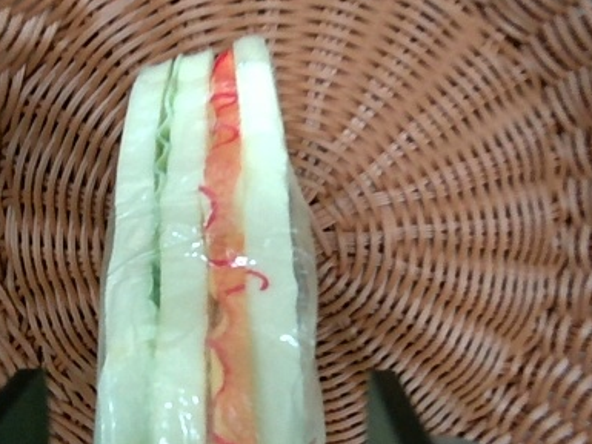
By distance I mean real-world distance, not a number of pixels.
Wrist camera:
How far is point (117, 66) located from point (57, 48)?
2.2 cm.
Which is nearer in depth, the sandwich at pixel (208, 277) or point (57, 48)?
The sandwich at pixel (208, 277).
Does point (214, 335) fall at a range of less than 8 cm from the camera?
No.
Guess how far point (368, 39) is from the lens.
21.5 cm.
Point (117, 66) — depth?
21.7 cm.
Can you tell if point (205, 72) is closer to the camera than point (518, 174)?
Yes.
Please report the distance between the lens and point (228, 426).
13.3 cm.
